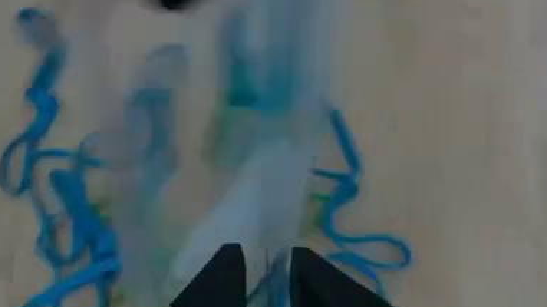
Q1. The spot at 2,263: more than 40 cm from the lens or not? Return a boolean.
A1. False

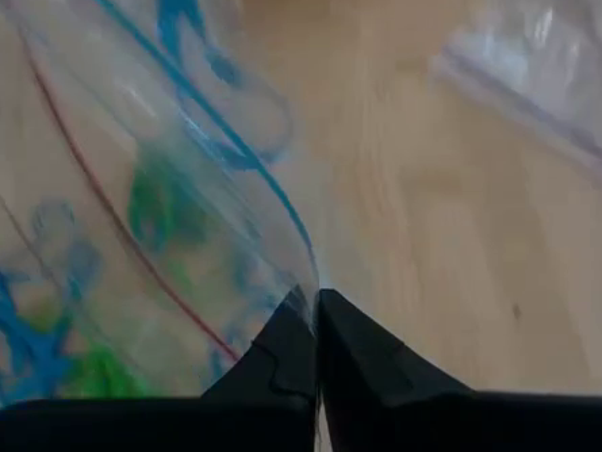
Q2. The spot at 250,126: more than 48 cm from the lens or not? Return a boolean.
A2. False

